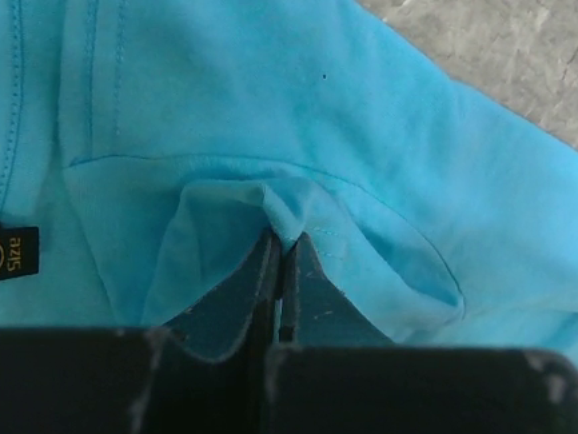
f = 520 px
Input: Could you estimate how far the surface at (490, 314) is from the camera? Roughly is fine.
Output: ~30 centimeters.
Input: For this image, determine the depth of the surface at (362, 123). Roughly is fine.
Output: ~19 centimeters.
Input: Is the surface at (434, 10) farther from the camera than the surface at (546, 60)?
Output: Nope.
Input: Which has more distance from the camera: the surface at (411, 202) or the surface at (2, 282)?
Output: The surface at (411, 202).
Input: I want to know how far the surface at (571, 146) is from the camera. Roughly is fine.
Output: ~28 centimeters.
Input: If you stretched a string from the surface at (2, 282) straight to the surface at (546, 60), how long would it be? Roughly is fine.
Output: ~24 centimeters.
